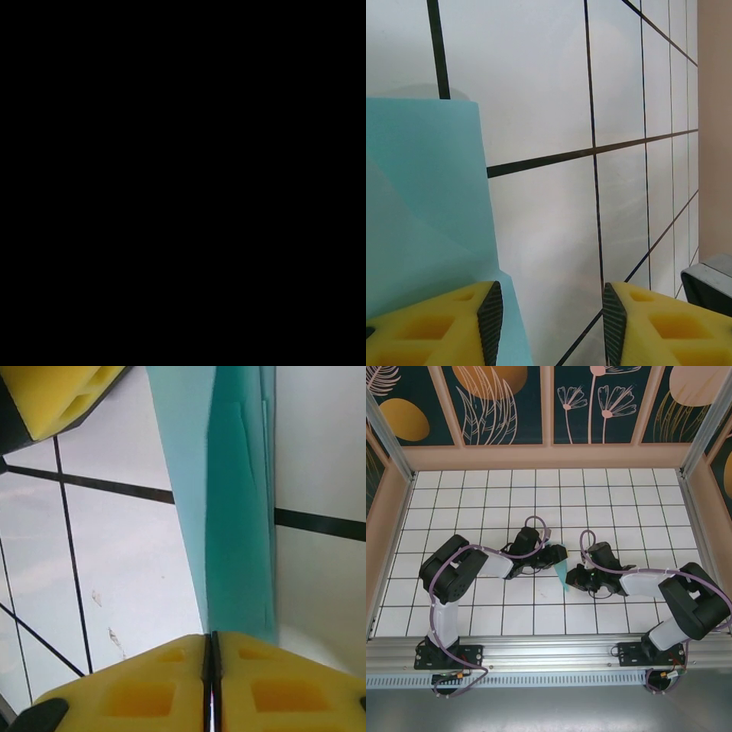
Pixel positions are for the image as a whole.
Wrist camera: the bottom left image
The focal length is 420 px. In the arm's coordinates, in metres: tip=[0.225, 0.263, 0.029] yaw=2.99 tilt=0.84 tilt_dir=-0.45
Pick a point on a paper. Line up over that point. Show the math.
Paper: at (235, 506)
Spot straight below the gripper: (262, 625)
Error right in the picture ~ -0.007 m
Error up in the picture ~ 0.029 m
Picture right, in the arm's axes = (cos(yaw), sin(yaw)) = (cos(2.99), sin(2.99)) = (-0.989, 0.151)
Picture up, in the arm's axes = (-sin(yaw), cos(yaw)) = (-0.151, -0.989)
Move = error right * picture right + error up * picture up = -0.007 * (-0.989, 0.151) + 0.029 * (-0.151, -0.989) = (0.003, -0.030) m
New position = tip + move = (0.225, 0.263) + (0.003, -0.030) = (0.228, 0.233) m
Distance to move = sqrt(0.003**2 + (-0.030)**2) = 0.030 m
Lined up already (within 0.02 m)? 0.030 >= 0.02, so no
